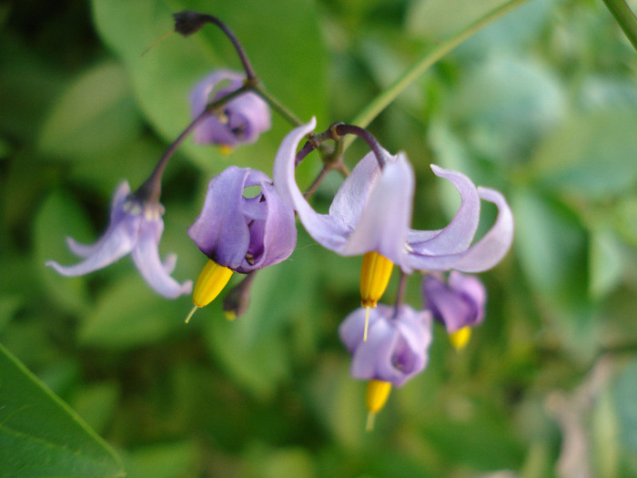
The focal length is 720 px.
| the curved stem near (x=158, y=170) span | 1.6 cm |
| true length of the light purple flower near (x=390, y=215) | 1.9 cm |
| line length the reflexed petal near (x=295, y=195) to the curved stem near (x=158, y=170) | 2.4 cm |
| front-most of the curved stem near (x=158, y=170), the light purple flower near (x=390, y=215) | the light purple flower |
